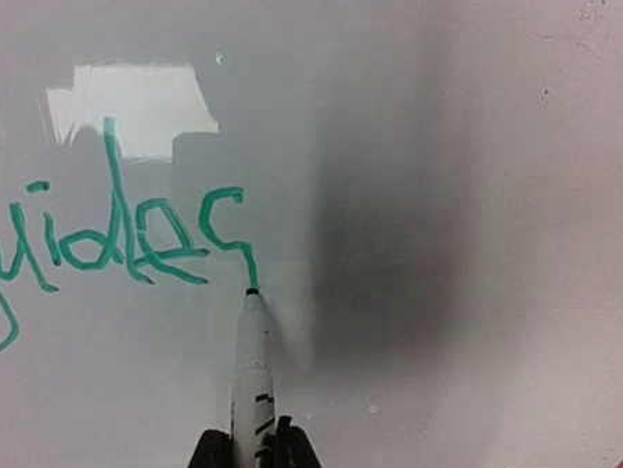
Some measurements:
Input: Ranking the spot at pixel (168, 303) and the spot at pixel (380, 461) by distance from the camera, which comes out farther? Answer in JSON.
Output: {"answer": "spot at pixel (380, 461)"}
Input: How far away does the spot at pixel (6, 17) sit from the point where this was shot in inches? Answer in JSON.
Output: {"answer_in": 3.9}
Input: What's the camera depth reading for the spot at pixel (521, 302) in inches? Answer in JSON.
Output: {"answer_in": 5.9}
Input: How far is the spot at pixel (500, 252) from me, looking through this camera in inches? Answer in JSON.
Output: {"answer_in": 5.5}
